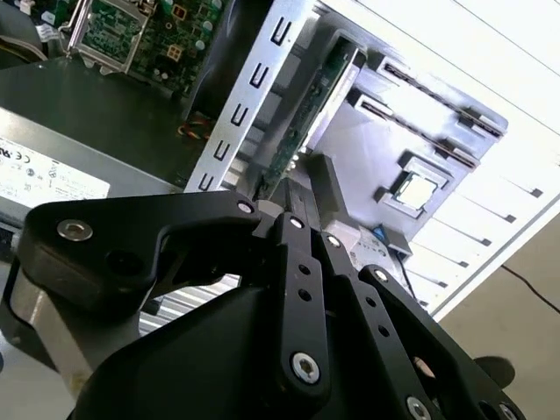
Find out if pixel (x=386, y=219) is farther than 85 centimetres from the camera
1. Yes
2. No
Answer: 2
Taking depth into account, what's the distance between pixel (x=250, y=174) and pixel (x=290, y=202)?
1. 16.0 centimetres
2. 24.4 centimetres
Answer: 2
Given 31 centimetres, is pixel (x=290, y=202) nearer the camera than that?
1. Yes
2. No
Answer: 1
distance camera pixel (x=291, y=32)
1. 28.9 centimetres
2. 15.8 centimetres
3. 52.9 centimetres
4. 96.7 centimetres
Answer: 2
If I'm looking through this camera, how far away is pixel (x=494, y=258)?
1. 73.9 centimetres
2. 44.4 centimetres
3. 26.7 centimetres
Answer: 2
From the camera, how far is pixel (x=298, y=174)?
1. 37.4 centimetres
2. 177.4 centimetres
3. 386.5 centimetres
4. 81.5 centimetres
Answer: 1
